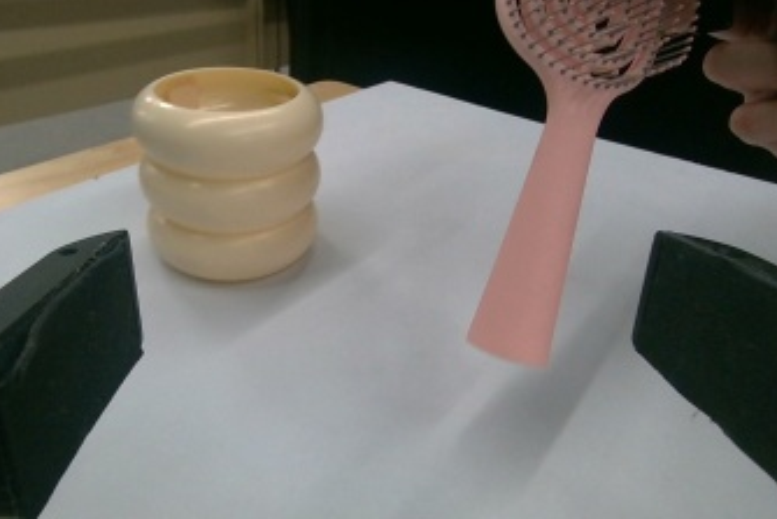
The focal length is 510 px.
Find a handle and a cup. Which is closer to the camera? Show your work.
Handle: pixel (538, 240), depth ≈ 18.9 cm
Cup: pixel (226, 171), depth ≈ 24.9 cm
Compare the depths: 18.9 < 24.9
Closer to the camera: handle
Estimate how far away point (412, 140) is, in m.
0.484
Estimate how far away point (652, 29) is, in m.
0.192
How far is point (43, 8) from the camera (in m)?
1.302
